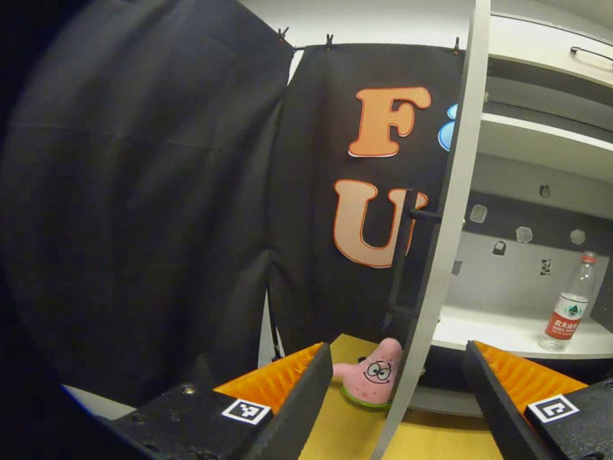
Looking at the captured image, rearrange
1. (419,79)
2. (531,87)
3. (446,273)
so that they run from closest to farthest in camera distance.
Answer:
(446,273)
(531,87)
(419,79)

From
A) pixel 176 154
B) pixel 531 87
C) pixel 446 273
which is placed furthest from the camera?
pixel 176 154

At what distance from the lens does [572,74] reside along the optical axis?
24.4 cm

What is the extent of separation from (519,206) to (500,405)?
2.205ft

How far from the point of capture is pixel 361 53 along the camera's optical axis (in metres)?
0.940

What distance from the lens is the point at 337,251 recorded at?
980 mm

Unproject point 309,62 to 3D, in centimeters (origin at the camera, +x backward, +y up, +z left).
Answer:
(-103.8, 84.9, 5.2)

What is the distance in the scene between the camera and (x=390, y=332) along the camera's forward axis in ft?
2.991

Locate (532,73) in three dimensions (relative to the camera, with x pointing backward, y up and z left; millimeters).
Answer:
(-318, 368, -422)

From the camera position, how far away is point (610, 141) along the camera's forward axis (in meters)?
0.341

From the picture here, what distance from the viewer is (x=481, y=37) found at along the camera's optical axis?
5.67 inches

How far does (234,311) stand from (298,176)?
606 mm

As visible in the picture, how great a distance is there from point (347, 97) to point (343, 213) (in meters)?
0.520

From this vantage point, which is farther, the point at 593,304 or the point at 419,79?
the point at 419,79

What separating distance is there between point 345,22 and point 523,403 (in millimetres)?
1525

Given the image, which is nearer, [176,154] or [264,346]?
[176,154]

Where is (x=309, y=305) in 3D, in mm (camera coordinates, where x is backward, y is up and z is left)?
(-1053, -339, 4)

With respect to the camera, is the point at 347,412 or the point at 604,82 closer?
the point at 604,82

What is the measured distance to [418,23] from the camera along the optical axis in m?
0.814

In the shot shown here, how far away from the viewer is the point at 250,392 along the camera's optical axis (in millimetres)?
97

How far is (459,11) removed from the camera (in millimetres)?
708

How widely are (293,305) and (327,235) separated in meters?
0.354

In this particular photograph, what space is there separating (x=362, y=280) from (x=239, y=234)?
1.530 ft
